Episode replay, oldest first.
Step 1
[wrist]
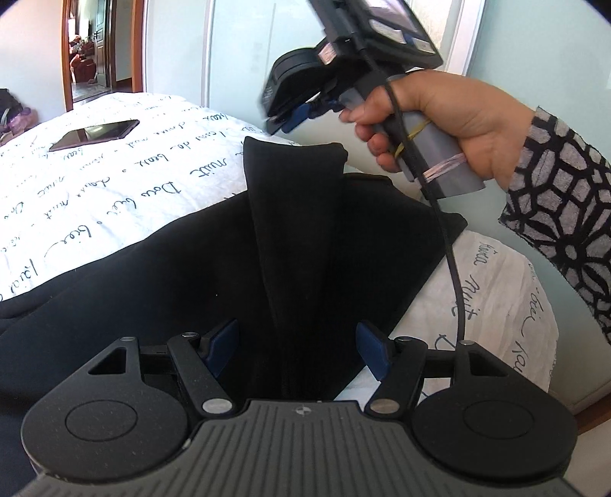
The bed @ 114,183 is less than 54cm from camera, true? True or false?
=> True.
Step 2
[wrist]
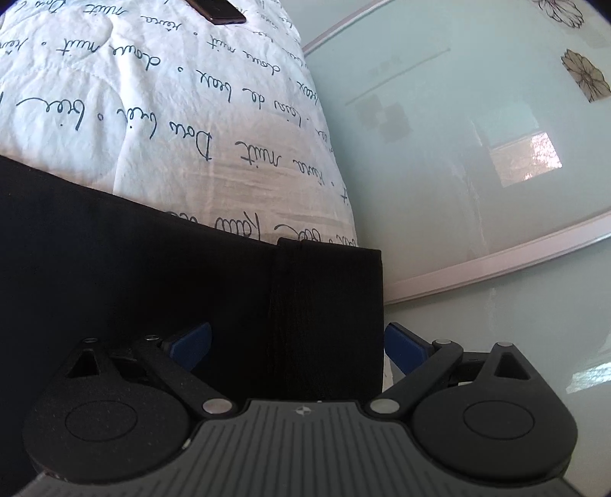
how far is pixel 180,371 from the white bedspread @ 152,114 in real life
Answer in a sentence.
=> Taking depth into account, the white bedspread @ 152,114 and pixel 180,371 are 16.0cm apart.
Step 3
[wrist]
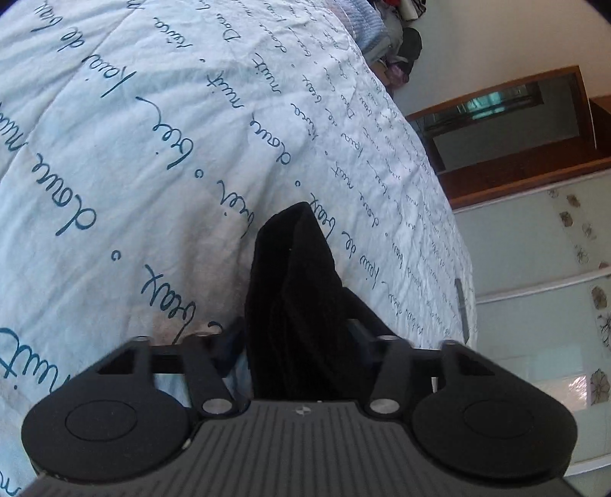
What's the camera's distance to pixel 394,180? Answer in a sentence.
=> In this image, the depth of pixel 394,180 is roughly 40.0cm.
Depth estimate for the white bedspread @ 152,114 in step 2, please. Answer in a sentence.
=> The scene depth at the white bedspread @ 152,114 in step 2 is 15.1cm.
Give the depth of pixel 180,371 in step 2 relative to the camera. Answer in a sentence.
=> The estimated depth of pixel 180,371 in step 2 from the camera is 7.3cm.
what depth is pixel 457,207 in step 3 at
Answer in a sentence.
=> Pixel 457,207 in step 3 is at a depth of 163.4cm.
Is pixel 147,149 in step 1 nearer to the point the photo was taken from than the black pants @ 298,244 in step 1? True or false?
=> False.
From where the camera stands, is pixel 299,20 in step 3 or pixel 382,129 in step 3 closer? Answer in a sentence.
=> Checking pixel 299,20 in step 3 against pixel 382,129 in step 3, the one with less depth is pixel 299,20 in step 3.
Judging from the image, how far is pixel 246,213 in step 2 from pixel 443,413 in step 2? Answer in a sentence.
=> distance from pixel 246,213 in step 2 to pixel 443,413 in step 2 is roughly 16.8cm
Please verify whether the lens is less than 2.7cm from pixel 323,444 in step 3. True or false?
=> False.
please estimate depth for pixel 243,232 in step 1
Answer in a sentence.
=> Seen from the camera, pixel 243,232 in step 1 lies at a depth of 20.6cm.
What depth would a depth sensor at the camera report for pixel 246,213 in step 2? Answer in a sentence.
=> The photo places pixel 246,213 in step 2 at a depth of 19.0cm.
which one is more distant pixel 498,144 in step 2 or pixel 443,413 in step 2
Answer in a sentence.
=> In terms of distance to the camera, between pixel 498,144 in step 2 and pixel 443,413 in step 2 the larger belongs to pixel 498,144 in step 2.
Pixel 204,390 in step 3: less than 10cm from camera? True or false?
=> True.
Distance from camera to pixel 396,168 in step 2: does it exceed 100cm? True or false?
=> False.
